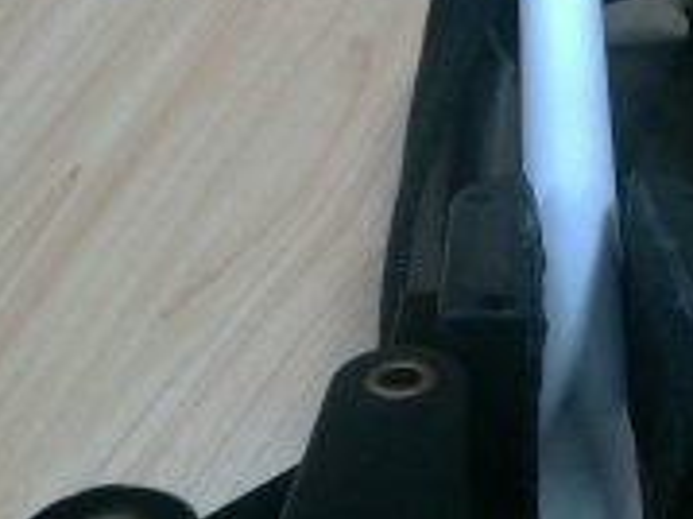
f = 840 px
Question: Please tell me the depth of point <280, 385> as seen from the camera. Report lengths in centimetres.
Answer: 22 cm.

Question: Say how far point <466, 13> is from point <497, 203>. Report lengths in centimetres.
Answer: 9 cm.

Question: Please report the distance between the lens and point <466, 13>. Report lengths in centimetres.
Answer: 17 cm.

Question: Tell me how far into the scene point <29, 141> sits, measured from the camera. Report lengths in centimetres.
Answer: 28 cm.

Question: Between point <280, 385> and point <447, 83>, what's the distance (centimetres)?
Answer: 9 cm.

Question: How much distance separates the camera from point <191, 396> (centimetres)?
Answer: 23 cm.

